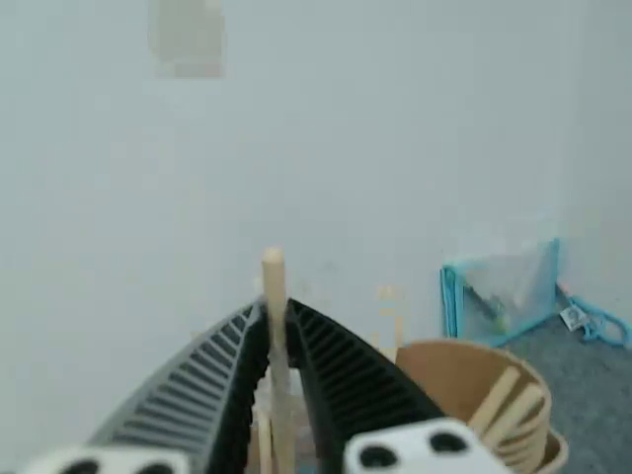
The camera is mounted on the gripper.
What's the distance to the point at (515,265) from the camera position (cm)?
60.4

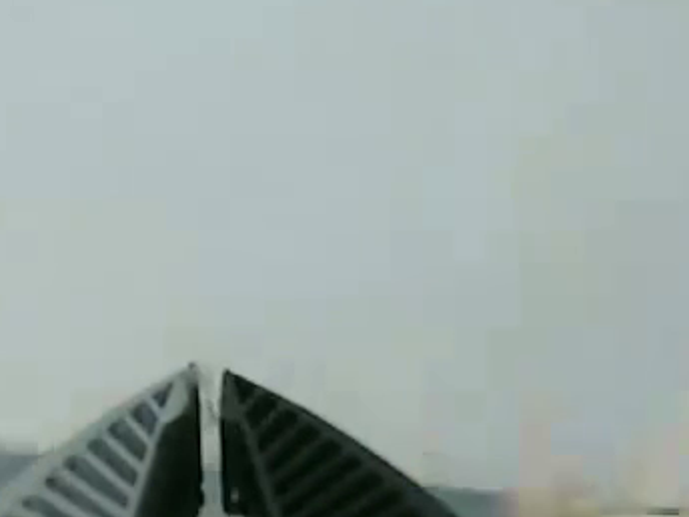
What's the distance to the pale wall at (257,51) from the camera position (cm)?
44.4

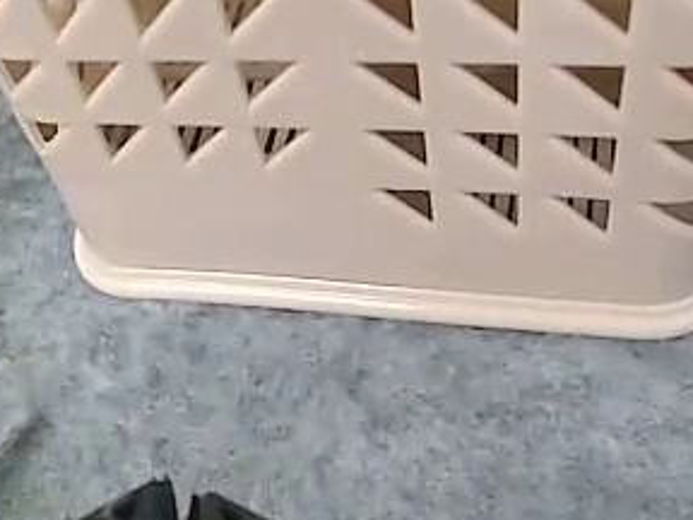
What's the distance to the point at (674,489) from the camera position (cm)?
19.3

